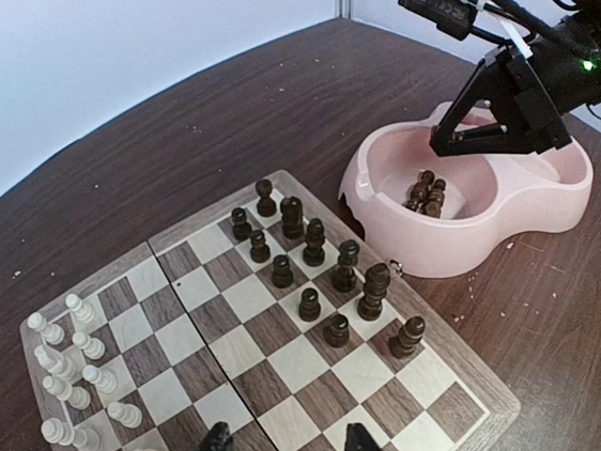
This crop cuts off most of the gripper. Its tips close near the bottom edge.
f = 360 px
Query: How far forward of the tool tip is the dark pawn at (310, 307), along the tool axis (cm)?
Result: I'd say 13 centimeters.
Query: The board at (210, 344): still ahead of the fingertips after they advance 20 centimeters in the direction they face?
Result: no
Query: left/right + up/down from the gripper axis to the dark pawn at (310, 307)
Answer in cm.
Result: It's 1 centimeter to the right and 4 centimeters down.
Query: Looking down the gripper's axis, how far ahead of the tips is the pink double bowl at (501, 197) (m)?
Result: That'd be 0.20 meters.
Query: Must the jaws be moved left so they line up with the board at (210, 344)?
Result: yes
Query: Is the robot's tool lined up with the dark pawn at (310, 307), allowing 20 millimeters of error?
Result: no
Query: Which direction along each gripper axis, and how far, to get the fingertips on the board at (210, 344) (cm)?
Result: The fingertips will meet the board at (210, 344) after a gripper-frame move of 5 centimeters to the left, 7 centimeters down and 13 centimeters forward.
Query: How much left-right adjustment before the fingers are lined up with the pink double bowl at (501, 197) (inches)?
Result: Probably 7 inches to the right.
